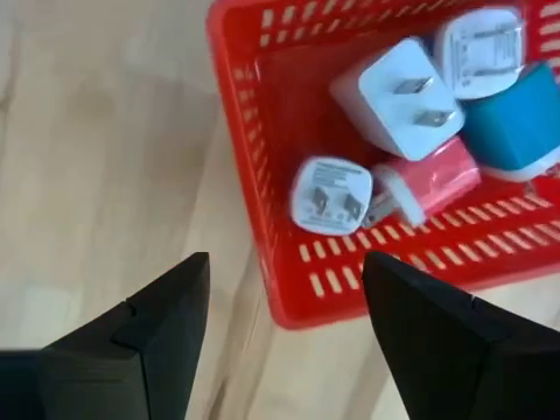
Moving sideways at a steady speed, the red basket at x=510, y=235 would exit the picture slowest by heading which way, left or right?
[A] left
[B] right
A

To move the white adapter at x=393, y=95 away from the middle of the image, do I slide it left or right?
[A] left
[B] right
B

